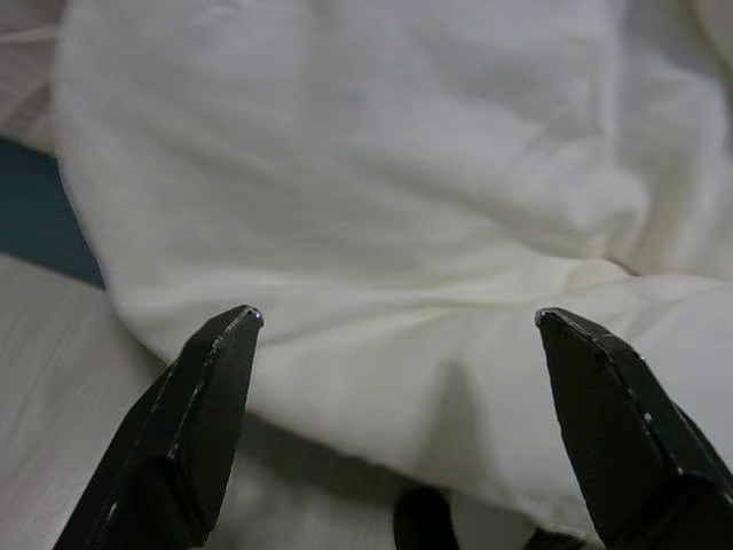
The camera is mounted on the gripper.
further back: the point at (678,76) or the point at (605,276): the point at (605,276)
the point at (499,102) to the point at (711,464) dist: 0.129 m
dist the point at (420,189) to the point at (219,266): 0.085 m
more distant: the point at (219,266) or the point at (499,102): the point at (219,266)
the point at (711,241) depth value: 0.182 m
